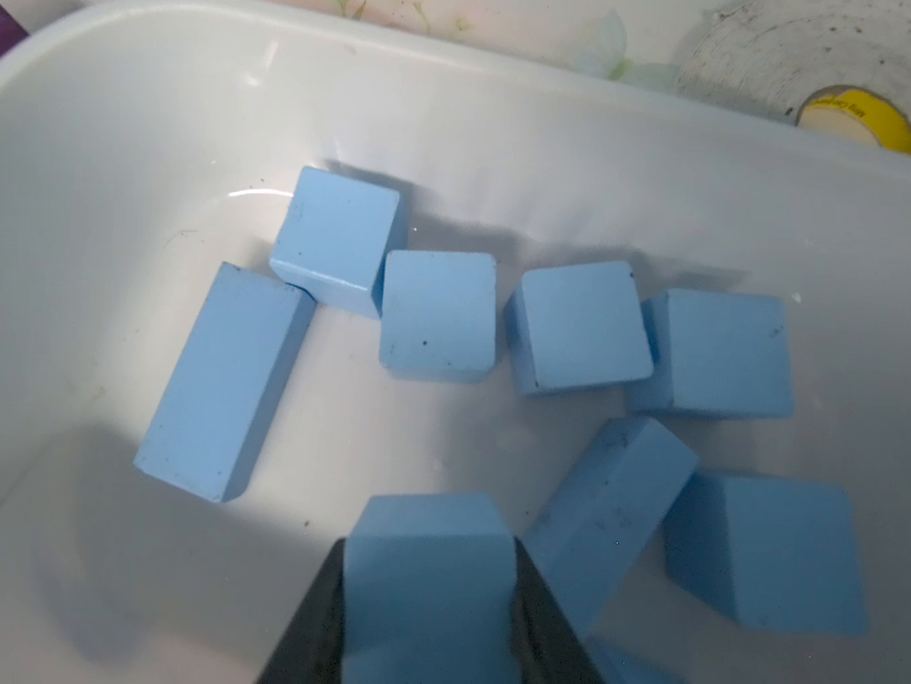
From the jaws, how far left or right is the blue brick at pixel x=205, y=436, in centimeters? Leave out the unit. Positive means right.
-6.0
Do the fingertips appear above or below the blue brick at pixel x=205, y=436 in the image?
below
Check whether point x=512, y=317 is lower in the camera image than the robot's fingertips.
no
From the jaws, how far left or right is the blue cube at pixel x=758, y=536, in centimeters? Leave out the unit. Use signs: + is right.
+8.0
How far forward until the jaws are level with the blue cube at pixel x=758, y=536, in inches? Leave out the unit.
0.4
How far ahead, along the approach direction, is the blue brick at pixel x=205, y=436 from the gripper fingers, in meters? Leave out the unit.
0.033
